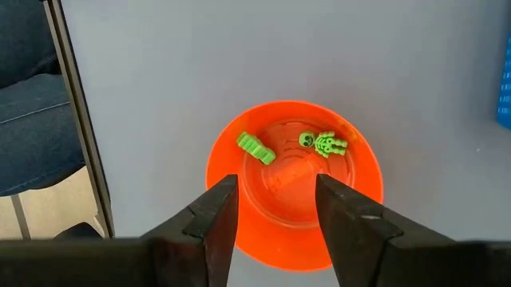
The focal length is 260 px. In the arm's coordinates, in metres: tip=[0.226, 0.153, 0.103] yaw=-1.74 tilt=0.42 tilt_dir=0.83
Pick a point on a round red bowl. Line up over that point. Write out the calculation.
Round red bowl: at (295, 179)
Where the gripper would land: (312, 149)
Offset right in the image ≈ -0.014 m
Offset up in the image ≈ -0.026 m
Image right, in the arm's axes = (cos(yaw), sin(yaw)) = (cos(-1.74), sin(-1.74)) = (-0.168, -0.986)
Image up, in the arm's axes = (-sin(yaw), cos(yaw)) = (0.986, -0.168)
Move = offset right × image right + offset up × image up = -0.014 × (-0.168, -0.986) + (-0.026) × (0.986, -0.168) = (-0.023, 0.018) m
Goal = tip + move = (0.226, 0.153) + (-0.023, 0.018) = (0.203, 0.171) m
Distance to move = √((-0.023)² + 0.018²) = 0.029 m
Lined up before the move (within 0.02 m)? 0.029 ≥ 0.02, so no
